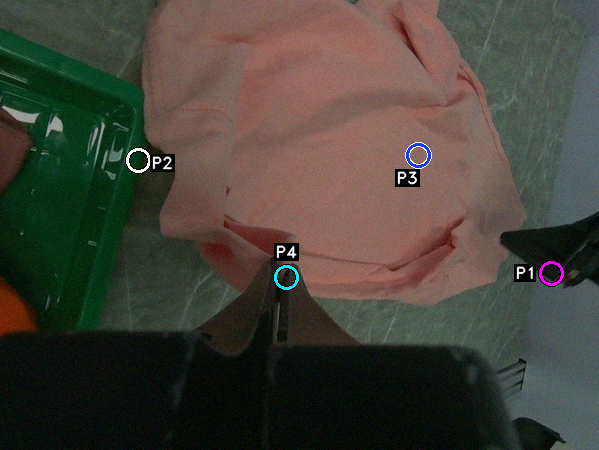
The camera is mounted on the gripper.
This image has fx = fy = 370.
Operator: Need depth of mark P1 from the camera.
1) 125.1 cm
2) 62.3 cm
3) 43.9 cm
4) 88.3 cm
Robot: 3
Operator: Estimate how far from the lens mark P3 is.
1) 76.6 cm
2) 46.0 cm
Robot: 2
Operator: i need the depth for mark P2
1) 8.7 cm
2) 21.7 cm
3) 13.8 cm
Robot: 2
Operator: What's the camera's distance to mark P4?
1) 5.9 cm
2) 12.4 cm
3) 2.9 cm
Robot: 2
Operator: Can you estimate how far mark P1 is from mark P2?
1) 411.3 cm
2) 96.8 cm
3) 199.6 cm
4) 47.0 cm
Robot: 4
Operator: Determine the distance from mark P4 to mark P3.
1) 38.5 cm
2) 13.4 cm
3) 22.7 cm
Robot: 1
